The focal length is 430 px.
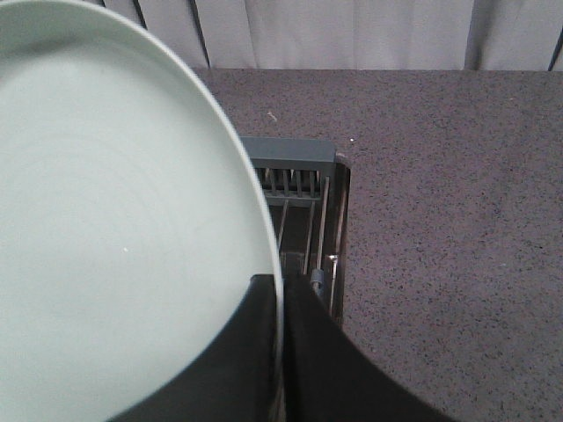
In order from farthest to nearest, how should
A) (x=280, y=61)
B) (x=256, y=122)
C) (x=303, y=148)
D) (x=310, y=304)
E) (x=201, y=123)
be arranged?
(x=280, y=61) → (x=256, y=122) → (x=303, y=148) → (x=201, y=123) → (x=310, y=304)

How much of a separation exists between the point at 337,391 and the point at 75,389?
0.14 m

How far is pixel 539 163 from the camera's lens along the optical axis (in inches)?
18.13

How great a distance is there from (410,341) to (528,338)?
0.09 m

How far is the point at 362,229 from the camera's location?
16.98 inches

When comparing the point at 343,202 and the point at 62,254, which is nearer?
the point at 62,254

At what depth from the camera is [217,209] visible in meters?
0.16

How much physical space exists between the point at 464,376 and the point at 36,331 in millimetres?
290

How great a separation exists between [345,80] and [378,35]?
2.77 inches

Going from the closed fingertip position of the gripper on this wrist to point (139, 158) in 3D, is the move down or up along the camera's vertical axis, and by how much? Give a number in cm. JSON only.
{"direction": "up", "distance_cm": 4.5}

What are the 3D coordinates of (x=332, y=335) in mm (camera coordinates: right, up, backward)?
(10, -27, -85)

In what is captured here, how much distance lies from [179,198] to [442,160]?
387mm

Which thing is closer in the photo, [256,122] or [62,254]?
[62,254]

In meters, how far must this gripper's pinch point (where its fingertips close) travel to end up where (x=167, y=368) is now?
0.07

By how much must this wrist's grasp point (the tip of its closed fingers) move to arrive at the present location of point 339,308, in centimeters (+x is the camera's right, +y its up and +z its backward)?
(5.1, -6.7, -26.5)

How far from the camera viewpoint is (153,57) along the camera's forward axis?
0.482 ft

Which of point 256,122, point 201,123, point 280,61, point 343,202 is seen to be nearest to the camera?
point 201,123

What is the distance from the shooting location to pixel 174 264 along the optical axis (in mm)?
161

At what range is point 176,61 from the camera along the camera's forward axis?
125 millimetres

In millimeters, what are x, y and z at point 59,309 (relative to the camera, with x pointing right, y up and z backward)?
(-87, -44, -172)

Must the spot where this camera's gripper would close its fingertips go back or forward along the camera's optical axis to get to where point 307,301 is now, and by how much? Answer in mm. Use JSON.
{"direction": "back", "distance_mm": 21}

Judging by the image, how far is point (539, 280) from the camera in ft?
1.22

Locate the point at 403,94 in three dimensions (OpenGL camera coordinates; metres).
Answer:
(0.158, 0.134, -0.567)

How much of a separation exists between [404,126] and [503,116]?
11.4 cm

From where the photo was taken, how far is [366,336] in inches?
14.13

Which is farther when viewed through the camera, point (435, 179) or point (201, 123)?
point (435, 179)

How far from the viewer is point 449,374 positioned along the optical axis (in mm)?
330
